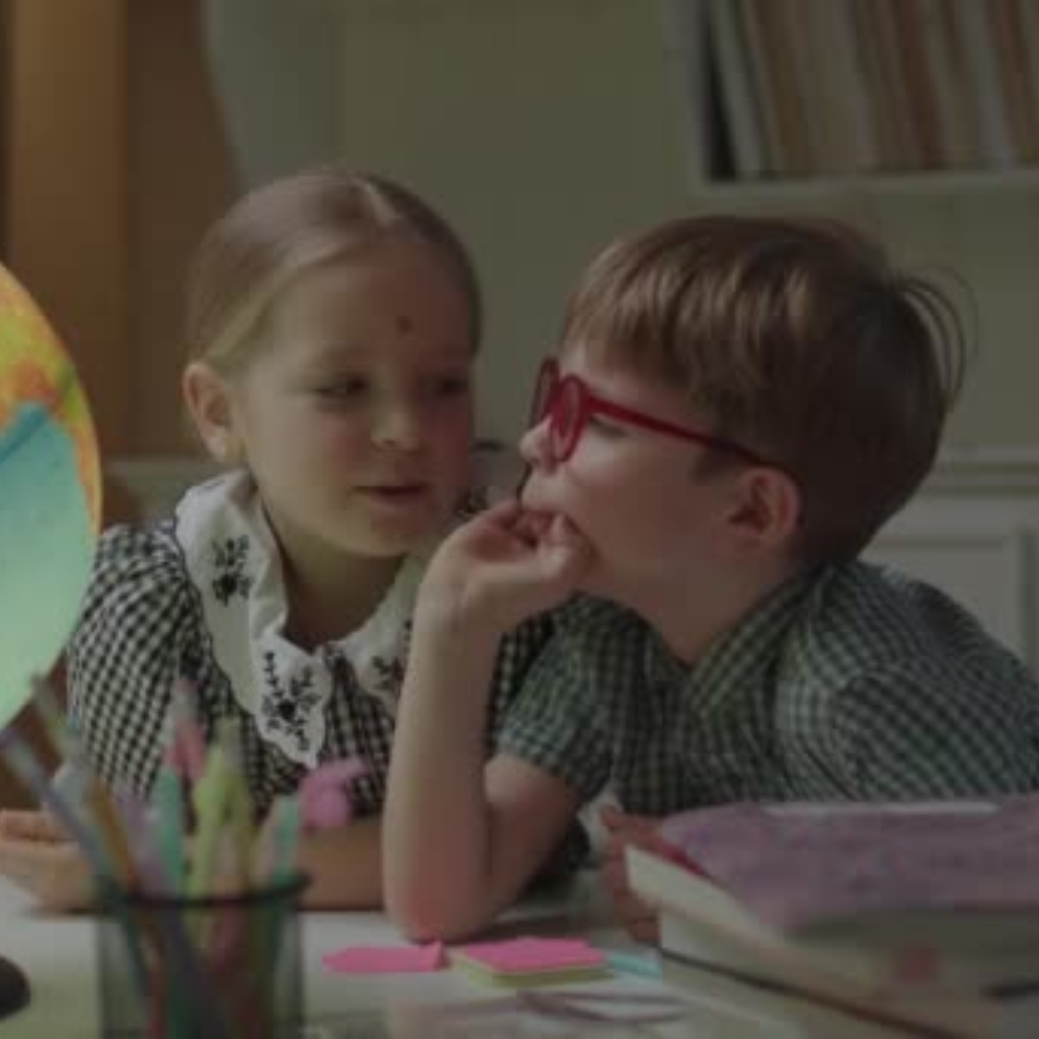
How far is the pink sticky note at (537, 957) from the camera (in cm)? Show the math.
Opposite edges: (453, 957), (601, 952)
Physical size ≈ 7.7 cm
Apparent size = √((601 − 453)² + (957 − 952)²) = 148 px
Focal length ≈ 2170 px
Depth = focal length × physical size / apparent size = 2170 × 7.7 / 148 = 112.9 cm
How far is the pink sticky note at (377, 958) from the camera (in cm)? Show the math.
Opposite edges: (322, 960), (446, 957)
Physical size ≈ 6.6 cm
Apparent size = √((446 − 322)² + (960 − 957)²) = 124 px
Depth = focal length × physical size / apparent size = 2170 × 6.6 / 124 = 115.5 cm
